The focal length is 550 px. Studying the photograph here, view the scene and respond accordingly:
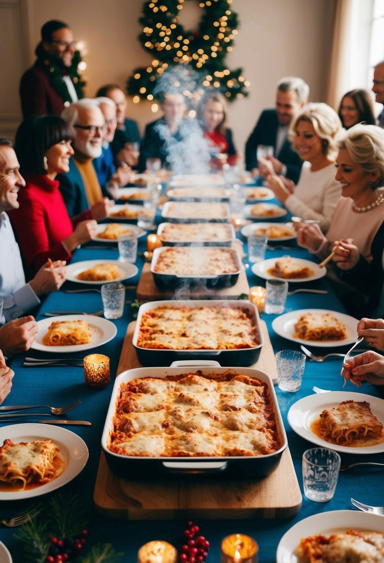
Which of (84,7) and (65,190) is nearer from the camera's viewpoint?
(65,190)

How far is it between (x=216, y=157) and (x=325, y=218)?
6.80ft

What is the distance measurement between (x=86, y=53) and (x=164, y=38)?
1.07m

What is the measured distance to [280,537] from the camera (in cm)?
114

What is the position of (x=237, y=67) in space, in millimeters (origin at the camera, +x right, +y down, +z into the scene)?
(610, -2844, 7297)

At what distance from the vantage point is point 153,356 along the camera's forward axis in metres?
1.71

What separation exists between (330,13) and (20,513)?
289 inches

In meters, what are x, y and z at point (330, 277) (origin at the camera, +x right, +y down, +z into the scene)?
(0.76, -0.02, 3.00)

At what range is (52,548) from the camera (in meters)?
1.06

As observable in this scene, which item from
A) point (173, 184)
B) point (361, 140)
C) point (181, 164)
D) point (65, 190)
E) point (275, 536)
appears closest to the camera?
point (275, 536)

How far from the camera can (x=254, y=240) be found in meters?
2.88

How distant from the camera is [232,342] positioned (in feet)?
6.09

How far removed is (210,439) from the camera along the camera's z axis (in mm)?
1325

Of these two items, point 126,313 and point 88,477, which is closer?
point 88,477

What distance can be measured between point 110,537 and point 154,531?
9 centimetres

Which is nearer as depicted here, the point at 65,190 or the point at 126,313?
the point at 126,313

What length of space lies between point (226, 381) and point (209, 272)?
0.95 metres

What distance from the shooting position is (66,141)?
3.19 m

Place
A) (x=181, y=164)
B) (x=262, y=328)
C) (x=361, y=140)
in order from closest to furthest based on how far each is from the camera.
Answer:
(x=262, y=328)
(x=361, y=140)
(x=181, y=164)

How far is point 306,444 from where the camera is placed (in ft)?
4.71

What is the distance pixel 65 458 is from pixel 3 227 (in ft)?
4.83

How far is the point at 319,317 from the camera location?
2102 millimetres

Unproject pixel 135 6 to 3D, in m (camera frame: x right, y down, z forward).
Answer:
(-0.73, -3.54, 7.05)
